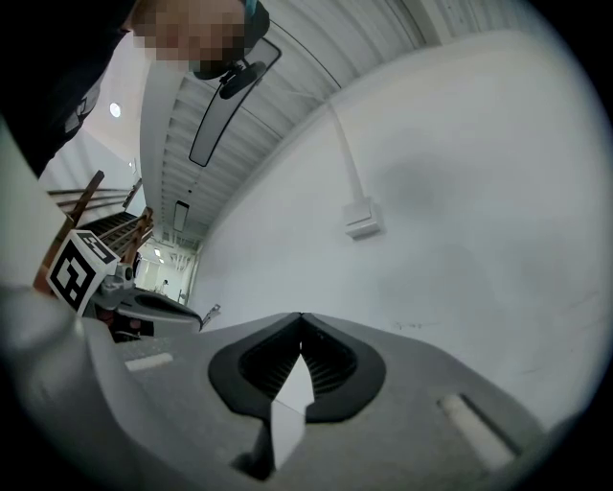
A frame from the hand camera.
From the camera, how far is pixel (241, 215)?
1220 mm
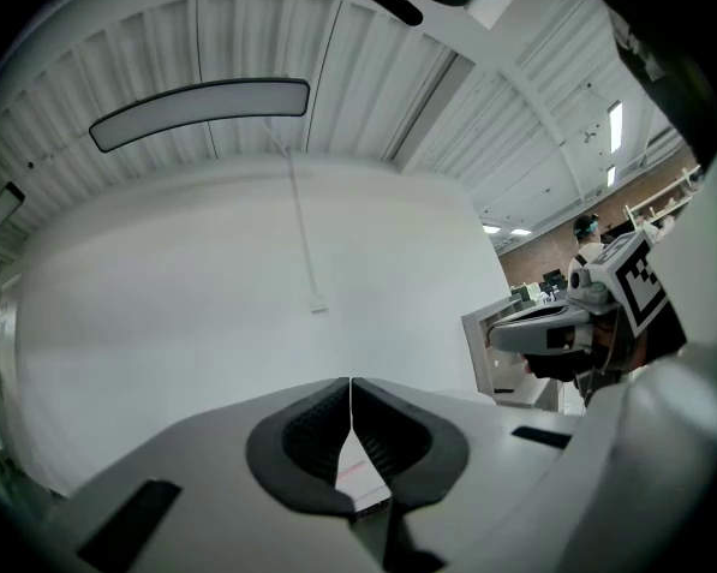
From the camera, how far is pixel (505, 245)?
4392 mm
